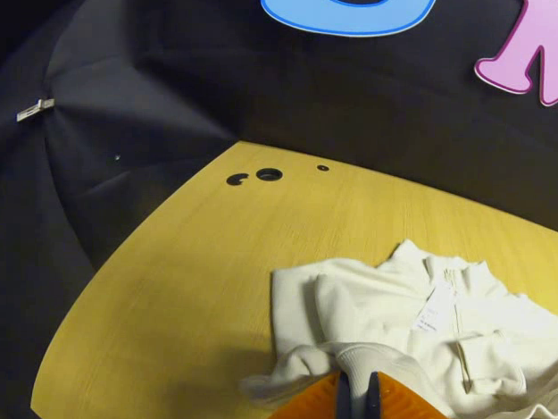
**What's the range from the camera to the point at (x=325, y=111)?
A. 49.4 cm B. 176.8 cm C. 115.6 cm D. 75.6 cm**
A

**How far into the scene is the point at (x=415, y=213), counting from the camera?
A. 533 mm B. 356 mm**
A

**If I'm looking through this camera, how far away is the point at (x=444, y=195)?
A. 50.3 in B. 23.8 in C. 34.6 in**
B

